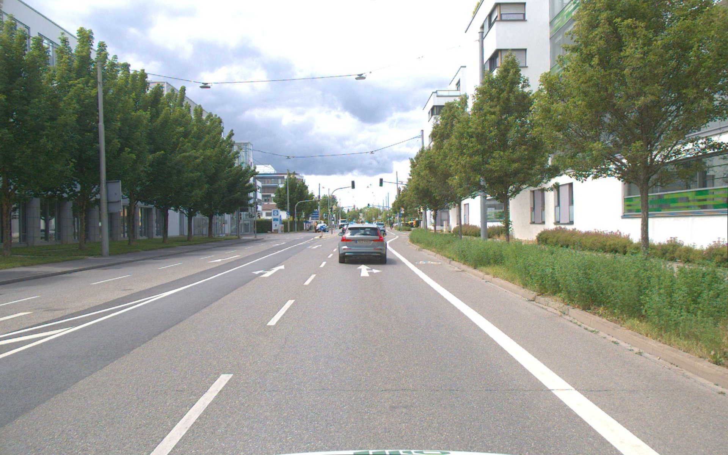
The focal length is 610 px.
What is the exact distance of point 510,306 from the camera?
36.0 ft

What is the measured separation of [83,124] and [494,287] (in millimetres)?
28676

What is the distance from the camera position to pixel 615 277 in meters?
9.26

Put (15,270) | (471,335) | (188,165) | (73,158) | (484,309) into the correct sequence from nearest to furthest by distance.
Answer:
(471,335)
(484,309)
(15,270)
(73,158)
(188,165)

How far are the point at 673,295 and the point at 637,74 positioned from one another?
467cm

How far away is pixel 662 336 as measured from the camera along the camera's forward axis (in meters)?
7.49

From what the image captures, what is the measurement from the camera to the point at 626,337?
8082mm

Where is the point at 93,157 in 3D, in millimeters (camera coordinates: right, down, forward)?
(-14618, -3337, 32364)

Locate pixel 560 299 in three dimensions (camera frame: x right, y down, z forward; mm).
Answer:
(3373, 1271, 10824)

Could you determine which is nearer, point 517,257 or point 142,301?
point 142,301

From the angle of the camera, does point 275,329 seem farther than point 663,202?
No

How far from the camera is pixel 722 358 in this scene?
20.8ft

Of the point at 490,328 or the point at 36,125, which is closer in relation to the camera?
the point at 490,328

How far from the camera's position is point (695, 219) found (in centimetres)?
2279

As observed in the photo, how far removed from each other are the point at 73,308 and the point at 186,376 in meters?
7.00

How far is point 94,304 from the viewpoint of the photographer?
12.3 m

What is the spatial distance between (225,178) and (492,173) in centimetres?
3764

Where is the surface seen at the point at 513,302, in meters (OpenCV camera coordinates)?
(2.71, 1.41, 11.56)

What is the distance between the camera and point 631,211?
28269 mm

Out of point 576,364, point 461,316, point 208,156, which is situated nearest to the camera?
point 576,364

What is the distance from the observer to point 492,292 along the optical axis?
43.1 ft

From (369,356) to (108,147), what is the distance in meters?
30.0

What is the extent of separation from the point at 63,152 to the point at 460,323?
82.9ft
